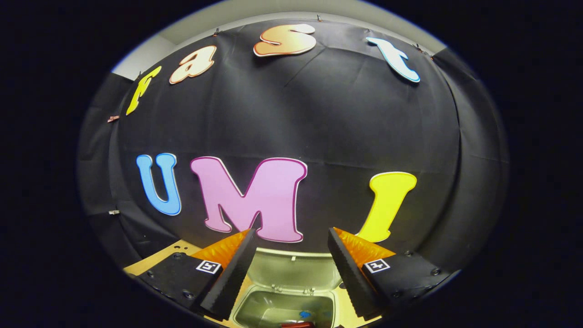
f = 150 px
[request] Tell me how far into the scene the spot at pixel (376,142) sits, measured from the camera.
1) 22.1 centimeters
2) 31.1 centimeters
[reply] 2)
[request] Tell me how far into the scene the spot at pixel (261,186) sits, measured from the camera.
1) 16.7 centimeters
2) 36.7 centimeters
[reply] 2)
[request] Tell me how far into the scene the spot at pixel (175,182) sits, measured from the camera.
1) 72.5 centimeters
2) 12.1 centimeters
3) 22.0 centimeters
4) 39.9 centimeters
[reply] 4)
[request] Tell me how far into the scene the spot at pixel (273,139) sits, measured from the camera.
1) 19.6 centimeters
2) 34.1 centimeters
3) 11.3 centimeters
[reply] 2)
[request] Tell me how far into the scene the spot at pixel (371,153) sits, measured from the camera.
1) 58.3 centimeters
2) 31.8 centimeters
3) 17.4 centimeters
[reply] 2)
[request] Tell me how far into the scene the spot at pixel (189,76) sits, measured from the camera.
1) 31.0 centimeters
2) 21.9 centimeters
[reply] 1)
